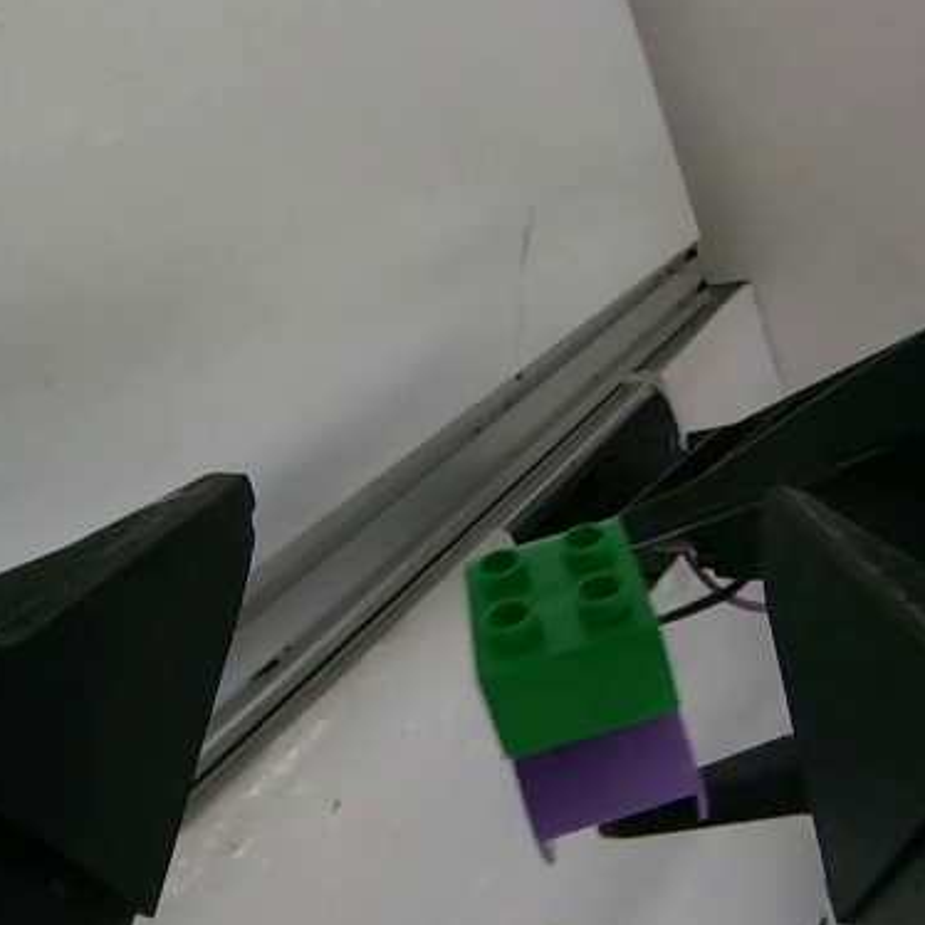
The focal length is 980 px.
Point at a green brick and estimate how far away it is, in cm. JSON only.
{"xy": [570, 644], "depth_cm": 15.9}
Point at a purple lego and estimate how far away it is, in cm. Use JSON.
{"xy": [624, 772], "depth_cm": 17.2}
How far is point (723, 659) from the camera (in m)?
0.74
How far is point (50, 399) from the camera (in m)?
0.36
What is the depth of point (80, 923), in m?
0.10
